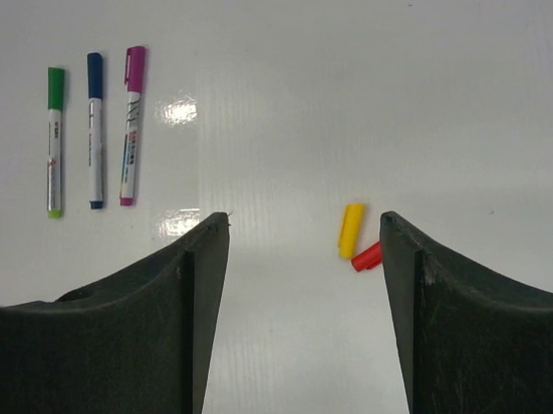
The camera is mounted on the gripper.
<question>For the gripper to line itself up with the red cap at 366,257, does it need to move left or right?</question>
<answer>Right.</answer>
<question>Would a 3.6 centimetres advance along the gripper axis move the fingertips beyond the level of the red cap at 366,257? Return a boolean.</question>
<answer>False</answer>
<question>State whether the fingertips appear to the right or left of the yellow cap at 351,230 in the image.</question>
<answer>Left.</answer>
